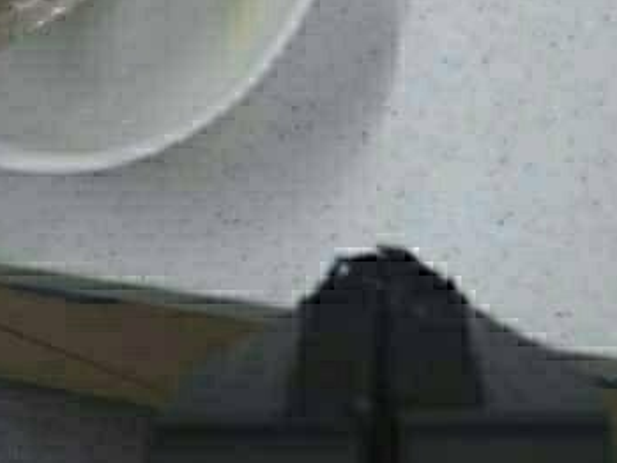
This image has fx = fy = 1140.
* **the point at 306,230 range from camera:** 34.7 centimeters
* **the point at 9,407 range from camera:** 139.1 centimeters
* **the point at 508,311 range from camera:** 32.2 centimeters
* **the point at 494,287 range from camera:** 32.5 centimeters
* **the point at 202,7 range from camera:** 36.9 centimeters
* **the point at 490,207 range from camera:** 33.1 centimeters
